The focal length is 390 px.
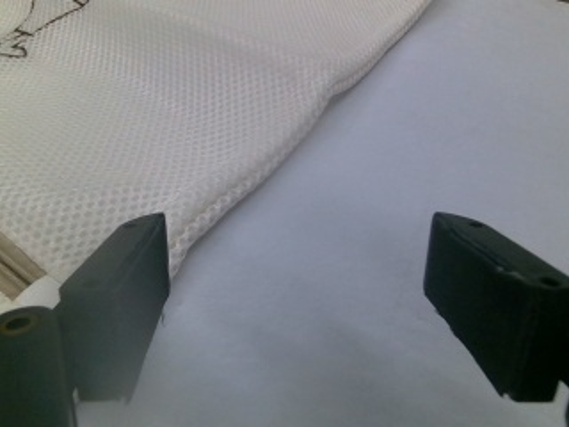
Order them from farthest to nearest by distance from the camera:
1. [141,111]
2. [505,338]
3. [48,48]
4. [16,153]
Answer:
[48,48]
[141,111]
[16,153]
[505,338]

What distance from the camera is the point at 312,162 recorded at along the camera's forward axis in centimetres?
18.5

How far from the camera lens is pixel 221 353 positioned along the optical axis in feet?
0.409

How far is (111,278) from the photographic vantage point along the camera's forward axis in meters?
0.068

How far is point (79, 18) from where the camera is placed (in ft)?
0.840

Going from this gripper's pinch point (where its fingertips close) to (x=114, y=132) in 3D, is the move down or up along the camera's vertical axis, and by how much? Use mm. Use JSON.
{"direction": "up", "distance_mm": 47}

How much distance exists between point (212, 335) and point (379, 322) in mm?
57

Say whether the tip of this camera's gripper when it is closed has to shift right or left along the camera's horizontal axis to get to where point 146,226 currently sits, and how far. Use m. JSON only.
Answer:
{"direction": "left", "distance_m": 0.035}

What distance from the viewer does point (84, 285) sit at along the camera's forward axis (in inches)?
2.62

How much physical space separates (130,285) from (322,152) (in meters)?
0.133

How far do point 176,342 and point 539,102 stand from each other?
0.235m

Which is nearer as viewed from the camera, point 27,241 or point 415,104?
point 27,241

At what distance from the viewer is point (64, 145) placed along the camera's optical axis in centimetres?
17.9

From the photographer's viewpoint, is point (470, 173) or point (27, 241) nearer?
point (27, 241)

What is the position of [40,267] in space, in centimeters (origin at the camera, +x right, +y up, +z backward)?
(-8.4, -1.9, -12.8)

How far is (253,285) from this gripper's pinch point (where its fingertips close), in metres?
0.038

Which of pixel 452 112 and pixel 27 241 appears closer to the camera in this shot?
pixel 27 241

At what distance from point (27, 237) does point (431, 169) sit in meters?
0.172

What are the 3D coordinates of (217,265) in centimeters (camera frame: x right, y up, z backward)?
(-2.5, -2.0, -14.5)

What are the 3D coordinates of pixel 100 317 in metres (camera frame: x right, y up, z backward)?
(-0.032, -0.018, -0.065)

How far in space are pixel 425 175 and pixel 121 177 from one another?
0.138 metres

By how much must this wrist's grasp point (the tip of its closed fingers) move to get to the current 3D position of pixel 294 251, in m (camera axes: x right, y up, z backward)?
(0.001, -0.009, -0.039)

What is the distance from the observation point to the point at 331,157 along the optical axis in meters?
0.188

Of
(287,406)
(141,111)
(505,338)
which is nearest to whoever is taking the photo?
(505,338)

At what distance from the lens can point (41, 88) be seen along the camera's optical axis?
0.686 ft

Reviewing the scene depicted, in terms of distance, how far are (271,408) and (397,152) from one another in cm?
13.3

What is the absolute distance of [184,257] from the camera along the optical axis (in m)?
0.146
